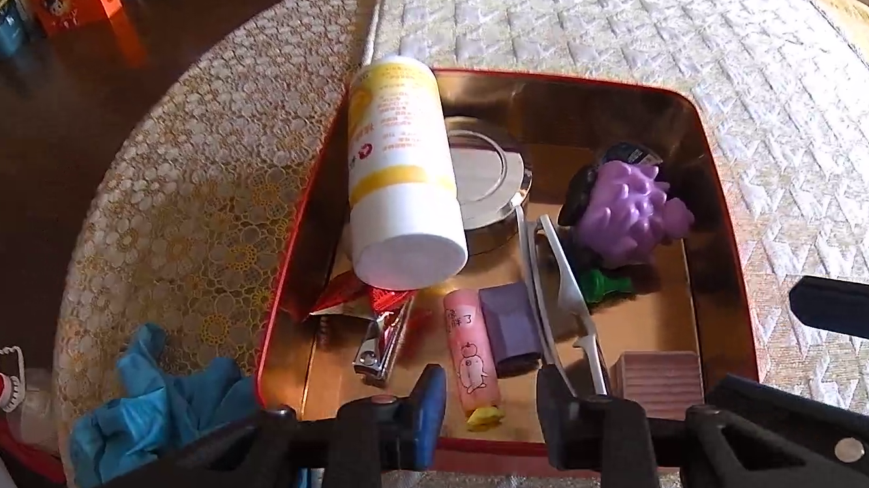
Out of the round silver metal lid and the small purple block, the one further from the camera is the round silver metal lid.
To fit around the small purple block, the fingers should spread 2.1 centimeters.
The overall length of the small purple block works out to 4.1 centimeters.
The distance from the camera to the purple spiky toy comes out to 20.8 centimeters.
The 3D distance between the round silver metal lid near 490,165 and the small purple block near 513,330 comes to 8.6 centimeters.
